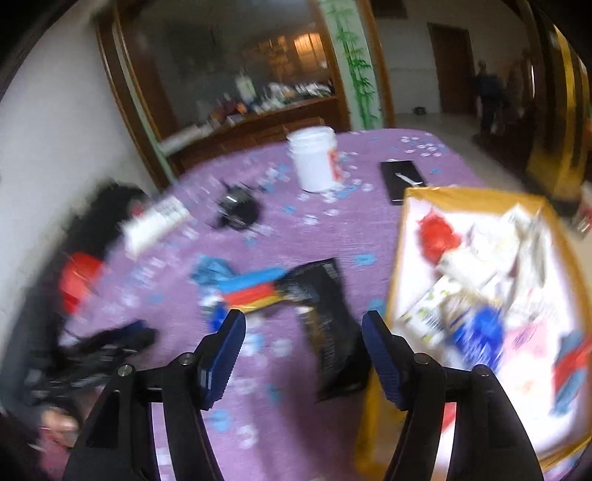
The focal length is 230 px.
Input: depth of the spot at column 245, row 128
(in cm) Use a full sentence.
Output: Looking through the camera, the spot at column 245, row 128 is about 113.9cm away.
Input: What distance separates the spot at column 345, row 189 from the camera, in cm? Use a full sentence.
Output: From the viewpoint of this photo, the spot at column 345, row 189 is 40.0cm away.
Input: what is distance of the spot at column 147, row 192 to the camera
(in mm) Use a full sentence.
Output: Measured from the camera, the spot at column 147, row 192 is 1560mm away.
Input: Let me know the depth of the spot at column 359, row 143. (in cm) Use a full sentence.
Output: The distance from the camera to the spot at column 359, row 143 is 56.1cm.
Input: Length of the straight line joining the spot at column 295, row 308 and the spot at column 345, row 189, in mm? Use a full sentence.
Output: The segment joining the spot at column 295, row 308 and the spot at column 345, row 189 has a length of 251mm.
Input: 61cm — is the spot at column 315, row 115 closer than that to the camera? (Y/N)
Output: N
